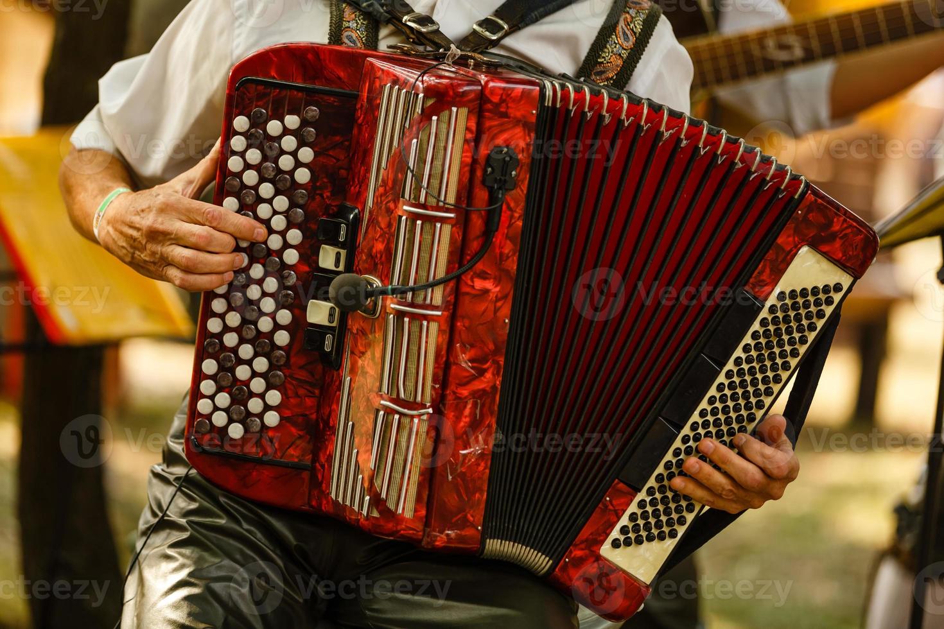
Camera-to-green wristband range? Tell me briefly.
Roughly 1167 millimeters from the viewpoint.

